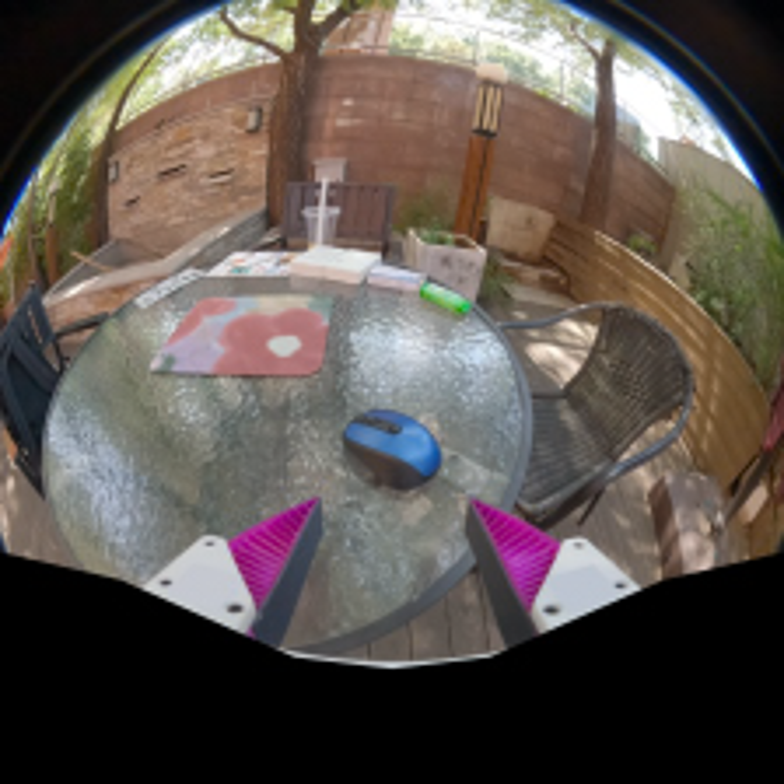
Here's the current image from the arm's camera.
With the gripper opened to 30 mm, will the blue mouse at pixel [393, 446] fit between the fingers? no
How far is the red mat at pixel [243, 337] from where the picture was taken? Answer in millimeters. 389 mm.
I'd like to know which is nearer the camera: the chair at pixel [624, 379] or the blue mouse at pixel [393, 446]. The blue mouse, it seems.
